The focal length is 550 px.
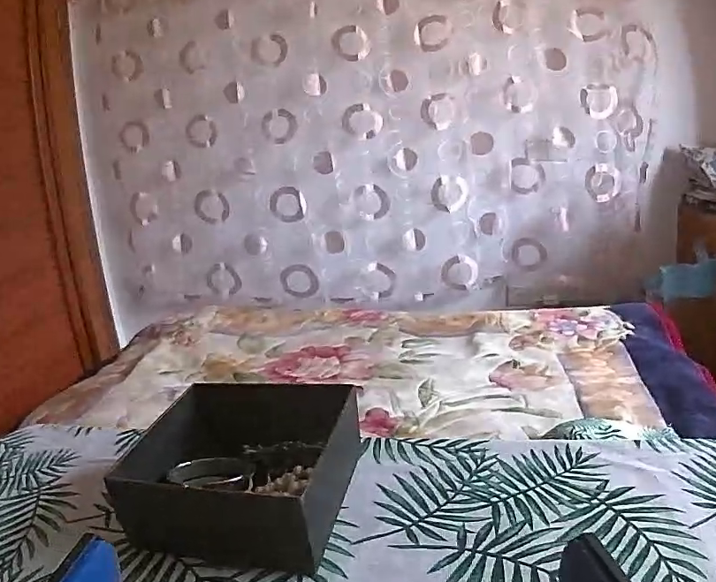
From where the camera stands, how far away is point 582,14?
182.5 cm

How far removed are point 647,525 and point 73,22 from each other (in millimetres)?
2697

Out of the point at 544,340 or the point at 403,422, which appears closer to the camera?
the point at 403,422

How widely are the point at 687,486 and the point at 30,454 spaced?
1.784 ft

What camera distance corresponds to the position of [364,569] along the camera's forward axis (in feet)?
0.889

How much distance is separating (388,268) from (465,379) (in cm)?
112.2

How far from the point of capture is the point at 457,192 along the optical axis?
6.895 ft

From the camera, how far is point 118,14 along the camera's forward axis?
2.031m

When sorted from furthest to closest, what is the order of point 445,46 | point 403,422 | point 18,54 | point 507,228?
point 507,228
point 445,46
point 18,54
point 403,422

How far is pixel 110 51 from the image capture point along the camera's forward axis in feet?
6.814

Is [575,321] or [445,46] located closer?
[575,321]

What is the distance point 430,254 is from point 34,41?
63.70 inches

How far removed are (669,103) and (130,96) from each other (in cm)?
222.8

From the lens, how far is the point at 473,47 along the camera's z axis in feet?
6.345

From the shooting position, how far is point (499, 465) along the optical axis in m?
0.352

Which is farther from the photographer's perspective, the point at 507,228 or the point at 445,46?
the point at 507,228

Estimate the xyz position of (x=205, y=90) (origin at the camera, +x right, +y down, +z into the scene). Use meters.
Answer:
(-0.613, -0.852, 2.098)

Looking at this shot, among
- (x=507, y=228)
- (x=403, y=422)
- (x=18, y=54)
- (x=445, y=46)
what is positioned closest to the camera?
(x=403, y=422)

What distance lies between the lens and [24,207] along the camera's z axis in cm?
116.7

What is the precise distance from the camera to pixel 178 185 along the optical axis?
221.7 cm

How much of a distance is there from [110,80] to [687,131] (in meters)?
2.426

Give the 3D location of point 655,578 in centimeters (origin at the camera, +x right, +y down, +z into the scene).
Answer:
(16.4, 14.7, 23.2)

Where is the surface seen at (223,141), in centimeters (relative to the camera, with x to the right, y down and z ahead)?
(-54.3, -62.9, 214.7)
